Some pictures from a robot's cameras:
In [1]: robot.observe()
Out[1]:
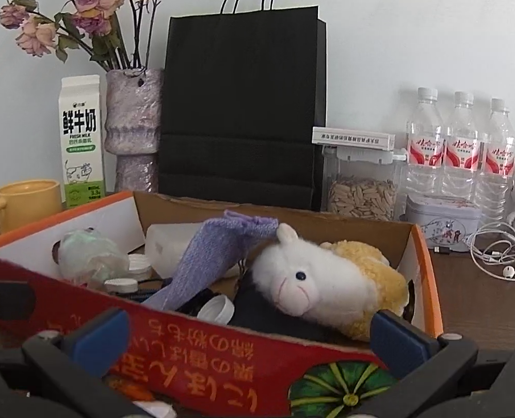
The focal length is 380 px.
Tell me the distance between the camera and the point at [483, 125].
52.9 cm
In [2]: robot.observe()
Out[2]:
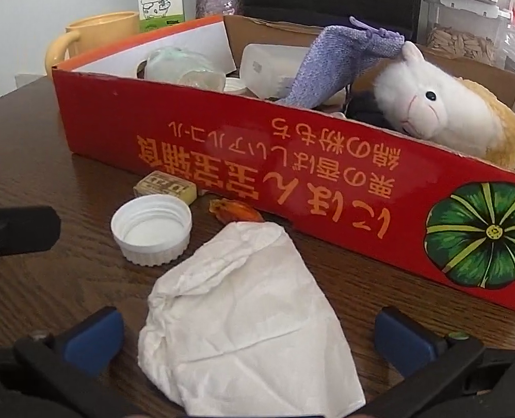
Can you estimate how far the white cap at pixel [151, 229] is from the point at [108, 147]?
9.1 cm
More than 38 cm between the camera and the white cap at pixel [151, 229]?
no
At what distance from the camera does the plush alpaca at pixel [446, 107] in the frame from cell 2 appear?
19.8 cm
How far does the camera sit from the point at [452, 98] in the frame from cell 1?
55.3 cm
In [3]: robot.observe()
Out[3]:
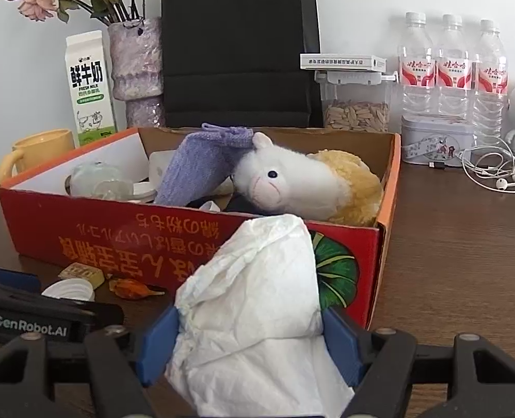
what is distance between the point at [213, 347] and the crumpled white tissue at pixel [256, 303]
2.1 cm
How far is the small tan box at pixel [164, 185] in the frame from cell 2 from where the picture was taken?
21.6 cm
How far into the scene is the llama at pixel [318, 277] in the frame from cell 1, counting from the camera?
24.4 cm
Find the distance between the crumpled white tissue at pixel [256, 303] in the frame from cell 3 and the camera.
13.1 cm
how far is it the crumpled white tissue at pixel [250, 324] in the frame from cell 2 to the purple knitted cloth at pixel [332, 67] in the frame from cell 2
17.6 cm
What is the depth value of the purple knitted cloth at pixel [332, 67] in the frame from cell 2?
23.3 cm
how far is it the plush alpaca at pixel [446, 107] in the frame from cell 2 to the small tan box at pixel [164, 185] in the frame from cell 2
17.0 cm
